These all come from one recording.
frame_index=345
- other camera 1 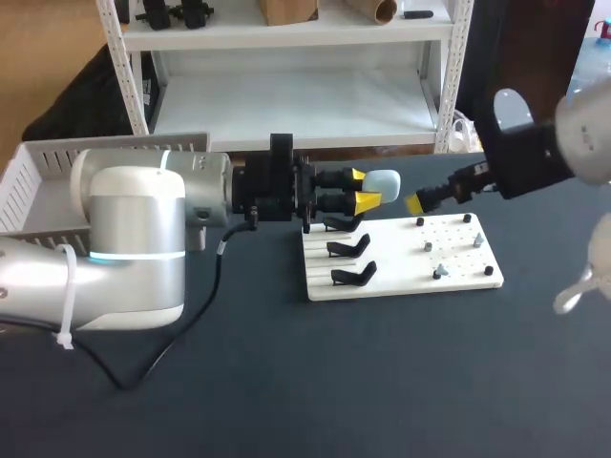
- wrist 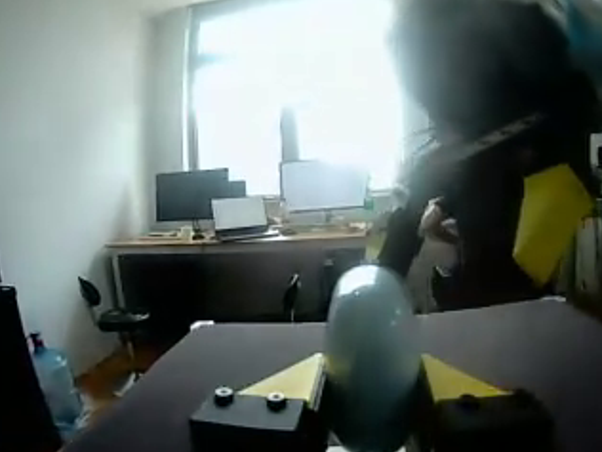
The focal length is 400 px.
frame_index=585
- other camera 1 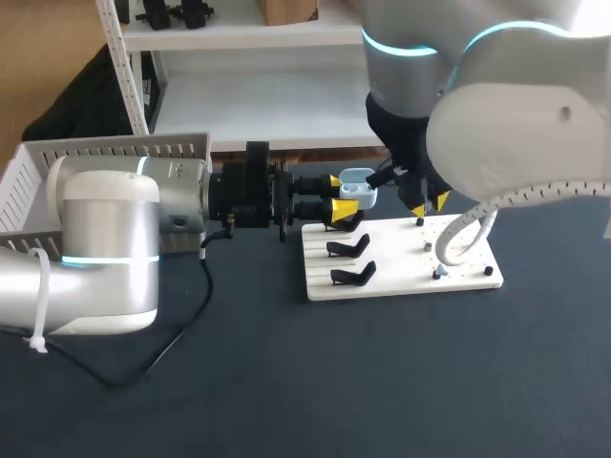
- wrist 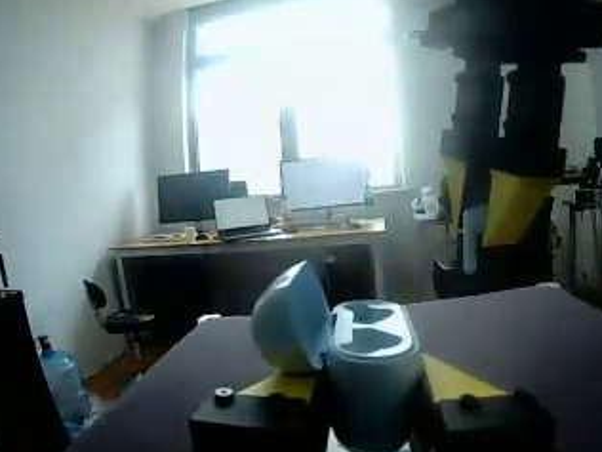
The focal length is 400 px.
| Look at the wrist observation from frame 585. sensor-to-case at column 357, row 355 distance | 0.10m |
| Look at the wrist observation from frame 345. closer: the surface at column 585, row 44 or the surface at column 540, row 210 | The surface at column 540, row 210 |
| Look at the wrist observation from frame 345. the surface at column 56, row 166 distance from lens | 1.98m |
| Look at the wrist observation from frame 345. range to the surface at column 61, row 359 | 1.48m |
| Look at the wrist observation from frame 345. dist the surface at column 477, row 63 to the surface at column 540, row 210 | 0.10m |
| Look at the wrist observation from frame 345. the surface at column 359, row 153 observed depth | 2.80m |
